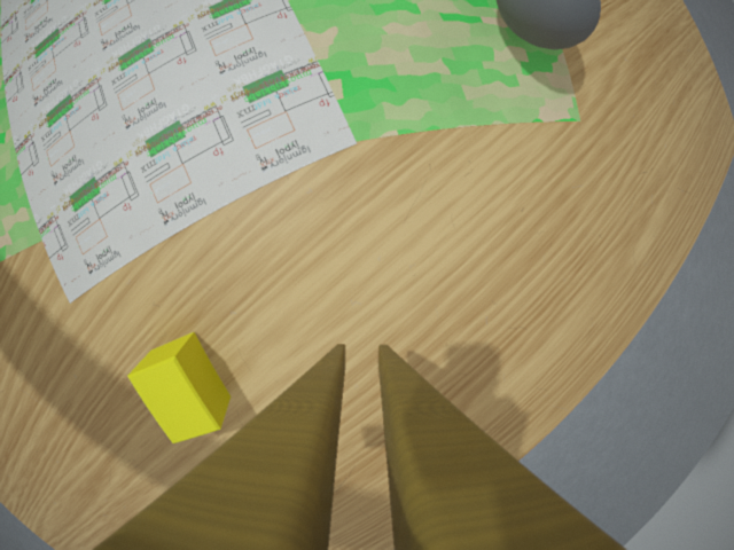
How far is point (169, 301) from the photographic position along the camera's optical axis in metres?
0.177

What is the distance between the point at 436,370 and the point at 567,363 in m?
0.123

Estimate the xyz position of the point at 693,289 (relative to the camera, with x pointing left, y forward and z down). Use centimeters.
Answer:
(-181.3, 127.1, 8.0)

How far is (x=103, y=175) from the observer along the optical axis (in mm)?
153

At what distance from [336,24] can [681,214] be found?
369 millimetres

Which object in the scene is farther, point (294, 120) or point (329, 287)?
point (329, 287)

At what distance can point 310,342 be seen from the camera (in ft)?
0.648

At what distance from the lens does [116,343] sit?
174 mm

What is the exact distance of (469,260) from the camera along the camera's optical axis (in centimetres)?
20.6

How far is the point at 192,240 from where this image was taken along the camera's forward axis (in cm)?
17.3

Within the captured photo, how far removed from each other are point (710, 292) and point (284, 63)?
2.485 metres

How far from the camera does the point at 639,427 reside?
1397mm

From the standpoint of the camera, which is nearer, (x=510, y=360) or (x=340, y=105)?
(x=340, y=105)

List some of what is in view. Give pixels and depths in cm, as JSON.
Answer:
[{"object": "block", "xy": [181, 389], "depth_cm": 15.1}]

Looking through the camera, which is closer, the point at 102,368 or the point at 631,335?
the point at 102,368

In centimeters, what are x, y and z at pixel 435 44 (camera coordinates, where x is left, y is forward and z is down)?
(-4.2, 17.4, -14.3)

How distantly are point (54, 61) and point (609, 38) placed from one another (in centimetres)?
43.5

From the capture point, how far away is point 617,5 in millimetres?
188
